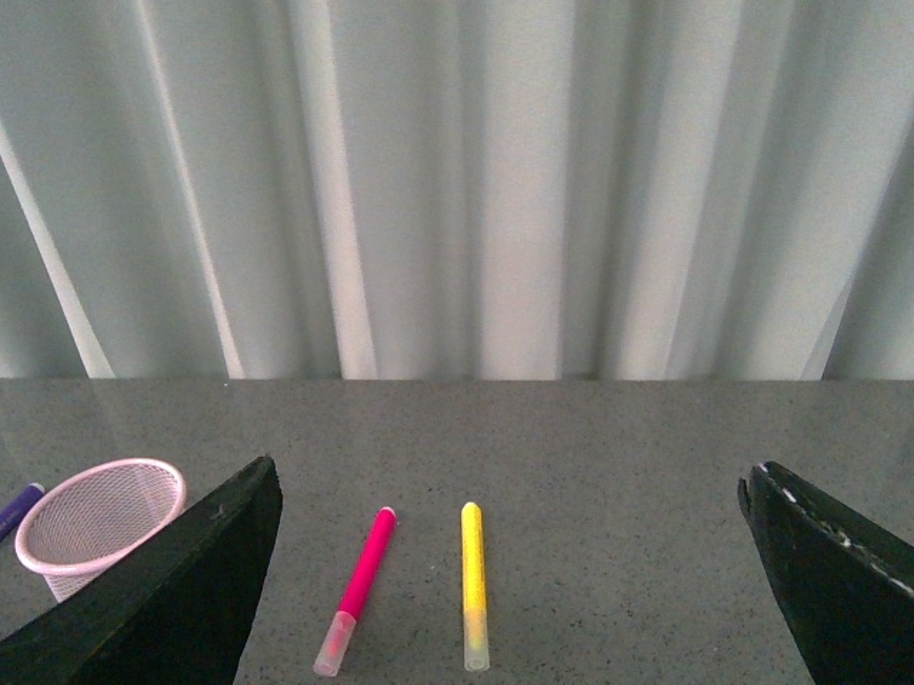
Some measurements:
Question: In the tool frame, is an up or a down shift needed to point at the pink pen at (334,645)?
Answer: down

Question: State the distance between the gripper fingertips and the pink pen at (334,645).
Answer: 32 centimeters

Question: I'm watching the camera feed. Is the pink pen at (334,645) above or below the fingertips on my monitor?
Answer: below

